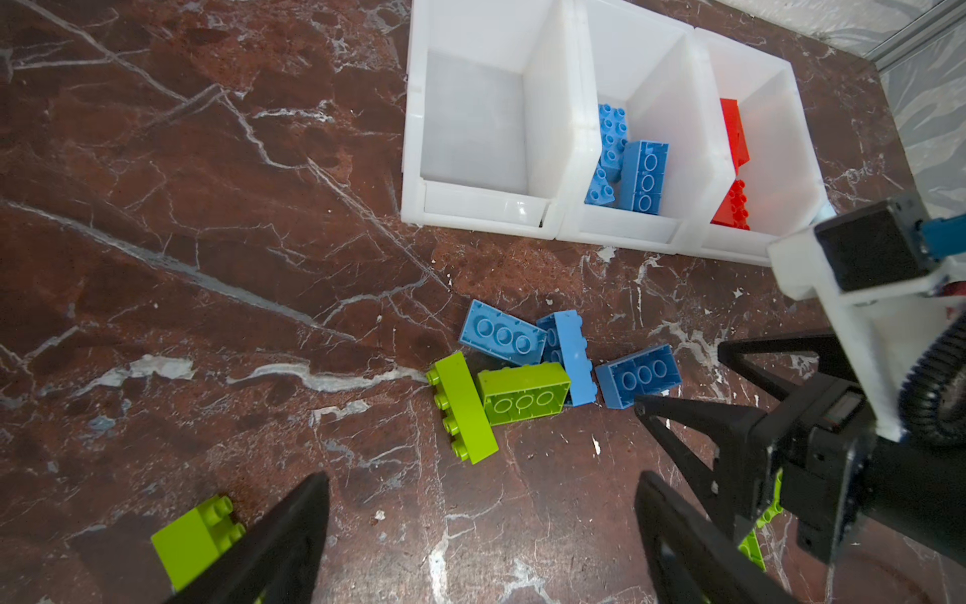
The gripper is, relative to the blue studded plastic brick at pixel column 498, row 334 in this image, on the left.
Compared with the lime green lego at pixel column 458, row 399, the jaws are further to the right in the image.
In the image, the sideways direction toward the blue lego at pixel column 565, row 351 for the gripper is right.
